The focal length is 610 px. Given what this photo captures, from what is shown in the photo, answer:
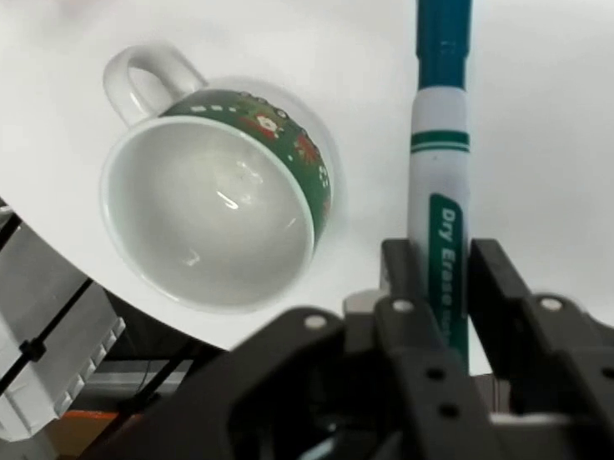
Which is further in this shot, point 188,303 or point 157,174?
point 157,174

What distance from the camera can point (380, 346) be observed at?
11.4 cm

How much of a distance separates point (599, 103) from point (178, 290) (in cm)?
26.2

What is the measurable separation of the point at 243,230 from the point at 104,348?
1276mm

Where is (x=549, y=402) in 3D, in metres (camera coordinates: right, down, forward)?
(0.043, 0.030, 0.108)

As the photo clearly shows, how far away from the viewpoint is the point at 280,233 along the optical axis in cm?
39.9

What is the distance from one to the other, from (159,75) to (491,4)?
0.195 meters

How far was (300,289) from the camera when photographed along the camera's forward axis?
45.4 cm

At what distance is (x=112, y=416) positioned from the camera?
5.263 ft

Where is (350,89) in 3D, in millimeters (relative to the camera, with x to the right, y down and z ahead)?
(27, -85, 368)

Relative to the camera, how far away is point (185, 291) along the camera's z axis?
364 millimetres

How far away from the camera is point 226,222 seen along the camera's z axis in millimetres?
412

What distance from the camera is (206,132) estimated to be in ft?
1.288

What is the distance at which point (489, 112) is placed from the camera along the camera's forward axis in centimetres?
35.4

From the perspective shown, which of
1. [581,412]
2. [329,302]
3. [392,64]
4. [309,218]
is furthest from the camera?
[329,302]

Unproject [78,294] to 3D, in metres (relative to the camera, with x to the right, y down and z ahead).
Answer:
(-0.491, 0.139, 1.342)

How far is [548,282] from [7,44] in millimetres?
391

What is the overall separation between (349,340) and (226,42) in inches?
11.38

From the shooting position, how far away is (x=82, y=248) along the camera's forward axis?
0.487 meters

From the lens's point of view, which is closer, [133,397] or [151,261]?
[151,261]

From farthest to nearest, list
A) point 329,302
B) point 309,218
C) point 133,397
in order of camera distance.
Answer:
point 133,397
point 329,302
point 309,218

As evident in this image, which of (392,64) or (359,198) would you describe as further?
(359,198)

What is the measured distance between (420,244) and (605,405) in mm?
81
